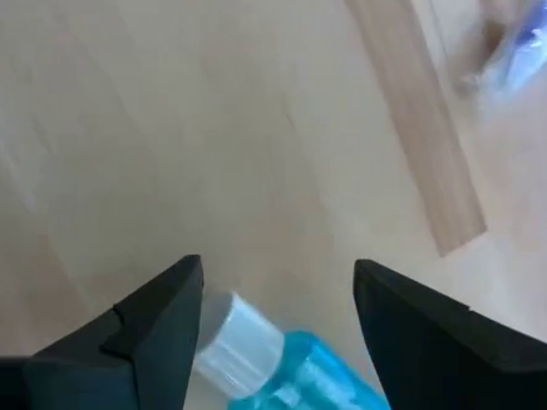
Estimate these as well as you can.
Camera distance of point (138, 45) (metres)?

~0.108 m

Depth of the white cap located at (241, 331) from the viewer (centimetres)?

~11.4 cm

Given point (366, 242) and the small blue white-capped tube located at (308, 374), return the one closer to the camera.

The small blue white-capped tube located at (308, 374)

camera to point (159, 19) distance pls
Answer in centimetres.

~10.9 cm

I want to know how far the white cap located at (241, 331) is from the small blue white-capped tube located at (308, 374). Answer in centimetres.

~2.2 cm

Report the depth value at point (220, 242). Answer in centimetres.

~12.1 cm

